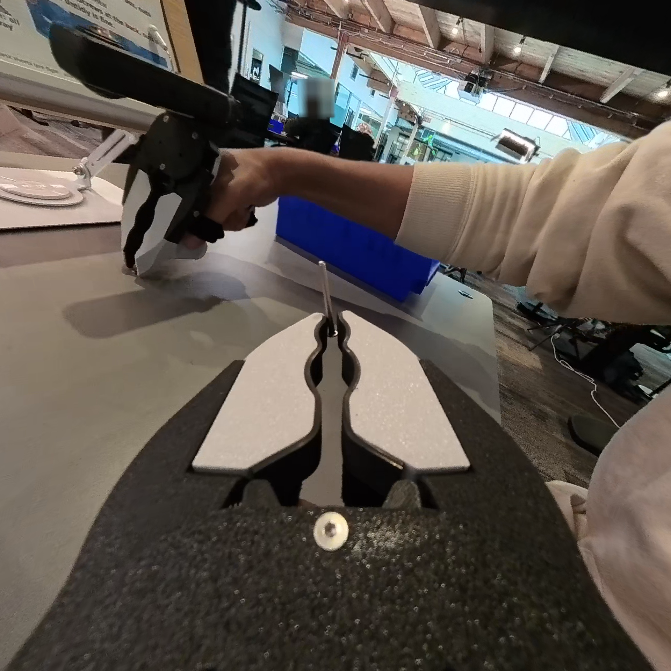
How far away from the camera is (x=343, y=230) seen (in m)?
0.449

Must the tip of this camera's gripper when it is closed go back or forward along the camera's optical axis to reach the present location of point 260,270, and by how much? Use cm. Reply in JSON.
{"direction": "forward", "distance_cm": 24.3}

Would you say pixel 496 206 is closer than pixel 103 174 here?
Yes

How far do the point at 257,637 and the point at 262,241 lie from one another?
1.602 feet

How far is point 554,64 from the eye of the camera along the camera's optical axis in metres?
4.662

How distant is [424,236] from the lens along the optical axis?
0.326 metres

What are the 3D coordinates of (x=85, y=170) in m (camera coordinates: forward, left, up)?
(0.382, 0.340, 0.224)

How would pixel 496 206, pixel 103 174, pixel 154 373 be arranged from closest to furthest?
1. pixel 154 373
2. pixel 496 206
3. pixel 103 174

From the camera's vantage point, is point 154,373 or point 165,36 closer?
point 154,373

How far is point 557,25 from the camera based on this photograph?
2.899m

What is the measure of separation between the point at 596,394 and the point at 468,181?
110.50 inches

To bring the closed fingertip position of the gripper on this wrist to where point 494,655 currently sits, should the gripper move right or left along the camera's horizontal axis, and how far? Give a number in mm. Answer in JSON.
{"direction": "right", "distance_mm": 22}

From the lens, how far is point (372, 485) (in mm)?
73

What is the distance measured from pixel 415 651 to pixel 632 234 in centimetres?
34.1

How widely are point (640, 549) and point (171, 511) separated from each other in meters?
0.340

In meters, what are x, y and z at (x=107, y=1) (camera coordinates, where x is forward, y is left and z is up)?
(0.276, 0.223, 0.327)

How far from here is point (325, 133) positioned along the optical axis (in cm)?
326.2

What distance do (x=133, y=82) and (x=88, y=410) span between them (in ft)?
0.708

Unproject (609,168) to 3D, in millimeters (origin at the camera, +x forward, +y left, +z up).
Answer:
(253, -246, 150)

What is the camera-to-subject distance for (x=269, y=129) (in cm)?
308.3

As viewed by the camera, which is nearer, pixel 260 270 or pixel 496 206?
pixel 496 206

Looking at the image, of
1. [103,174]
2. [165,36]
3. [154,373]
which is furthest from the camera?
[103,174]

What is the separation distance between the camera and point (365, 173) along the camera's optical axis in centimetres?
30.9

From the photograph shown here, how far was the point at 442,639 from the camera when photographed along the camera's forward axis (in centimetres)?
3.8

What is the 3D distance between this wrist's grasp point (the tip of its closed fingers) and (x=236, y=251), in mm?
322

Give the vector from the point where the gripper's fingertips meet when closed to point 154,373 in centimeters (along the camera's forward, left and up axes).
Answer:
(6.0, 12.9, -3.7)

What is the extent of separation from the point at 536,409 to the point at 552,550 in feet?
7.073
